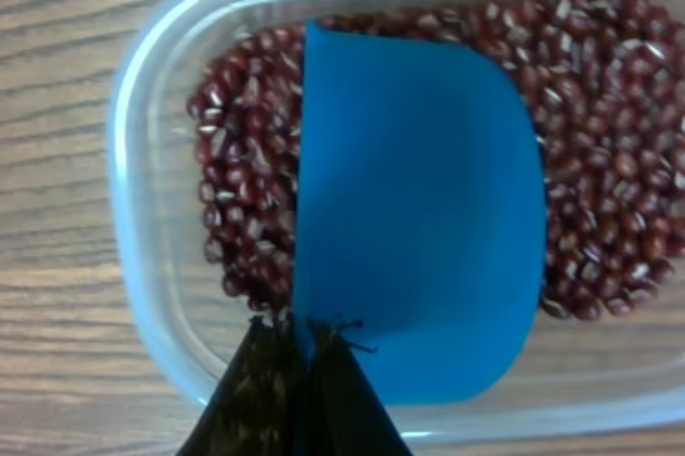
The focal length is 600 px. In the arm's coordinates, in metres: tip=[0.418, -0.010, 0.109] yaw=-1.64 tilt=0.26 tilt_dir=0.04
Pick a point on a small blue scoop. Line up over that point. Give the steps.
Small blue scoop: pixel (422, 207)
Spot straight below the gripper: (321, 183)
Error right in the picture ≈ 0.020 m
Error up in the picture ≈ 0.019 m (measured parallel to the ground, though from here the point appears below the landing spot)
Picture right, in the arm's axes = (cos(yaw), sin(yaw)) = (cos(-1.64), sin(-1.64)) = (-0.069, -0.998)
Picture up, in the arm's axes = (-sin(yaw), cos(yaw)) = (0.998, -0.069)
Move = error right × picture right + error up × picture up = 0.020 × (-0.069, -0.998) + 0.019 × (0.998, -0.069) = (0.018, -0.021) m
New position = tip + move = (0.418, -0.010) + (0.018, -0.021) = (0.436, -0.031) m
Length of the move = √(0.018² + (-0.021)²) = 0.028 m
Lined up before moving (within 0.02 m)? 0.028 ≥ 0.02, so no
